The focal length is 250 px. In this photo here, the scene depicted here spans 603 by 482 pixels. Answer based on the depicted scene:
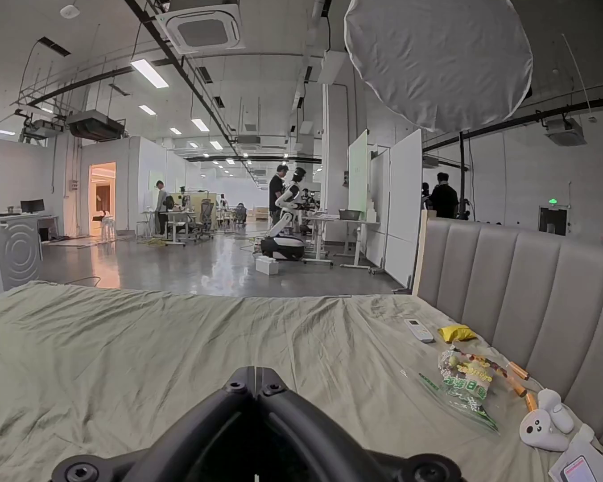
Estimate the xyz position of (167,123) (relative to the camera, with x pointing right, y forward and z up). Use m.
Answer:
(-3.993, 6.639, 3.788)

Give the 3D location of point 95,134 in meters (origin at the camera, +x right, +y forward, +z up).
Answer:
(-5.512, 5.021, 3.153)

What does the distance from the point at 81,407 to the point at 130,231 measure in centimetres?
721.9

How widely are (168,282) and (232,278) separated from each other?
787mm

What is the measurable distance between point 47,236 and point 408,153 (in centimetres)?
825.7

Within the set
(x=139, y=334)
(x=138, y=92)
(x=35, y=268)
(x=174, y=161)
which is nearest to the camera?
(x=139, y=334)

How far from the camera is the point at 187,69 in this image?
447.7 cm

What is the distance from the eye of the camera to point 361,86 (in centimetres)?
588.9

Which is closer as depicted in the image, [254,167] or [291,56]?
[291,56]

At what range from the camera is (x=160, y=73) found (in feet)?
14.248

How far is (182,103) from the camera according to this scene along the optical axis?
613.4cm

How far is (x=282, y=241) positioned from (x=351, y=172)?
185.3cm

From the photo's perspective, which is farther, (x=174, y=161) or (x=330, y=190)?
(x=174, y=161)

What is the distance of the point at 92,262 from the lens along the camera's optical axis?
3252 mm

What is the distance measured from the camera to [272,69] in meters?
5.880

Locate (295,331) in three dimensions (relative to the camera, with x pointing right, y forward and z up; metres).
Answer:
(-0.014, 0.697, -0.259)

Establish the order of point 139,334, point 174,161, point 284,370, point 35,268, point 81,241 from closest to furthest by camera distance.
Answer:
1. point 284,370
2. point 139,334
3. point 35,268
4. point 81,241
5. point 174,161

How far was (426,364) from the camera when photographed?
539 mm

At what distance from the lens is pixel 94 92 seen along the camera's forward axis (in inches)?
181.18

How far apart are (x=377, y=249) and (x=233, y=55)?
5.876 meters

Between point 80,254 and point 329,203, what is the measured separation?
549.1 centimetres

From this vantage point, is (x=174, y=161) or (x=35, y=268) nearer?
(x=35, y=268)

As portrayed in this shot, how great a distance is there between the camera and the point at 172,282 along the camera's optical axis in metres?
2.691
